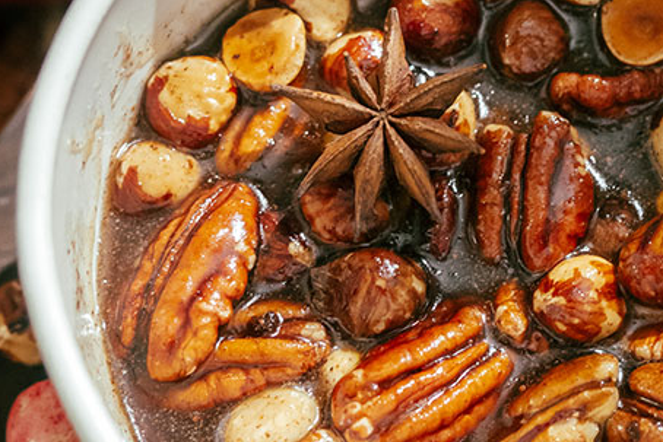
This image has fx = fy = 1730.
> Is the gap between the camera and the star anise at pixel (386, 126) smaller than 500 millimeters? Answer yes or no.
Yes.
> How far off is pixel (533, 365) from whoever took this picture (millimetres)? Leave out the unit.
249
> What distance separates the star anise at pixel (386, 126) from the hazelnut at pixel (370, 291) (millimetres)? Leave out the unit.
25
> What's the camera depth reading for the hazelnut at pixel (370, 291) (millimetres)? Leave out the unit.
246
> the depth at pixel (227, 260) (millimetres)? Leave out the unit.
250
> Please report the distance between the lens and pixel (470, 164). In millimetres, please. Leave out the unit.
259
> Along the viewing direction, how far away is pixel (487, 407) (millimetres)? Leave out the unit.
247
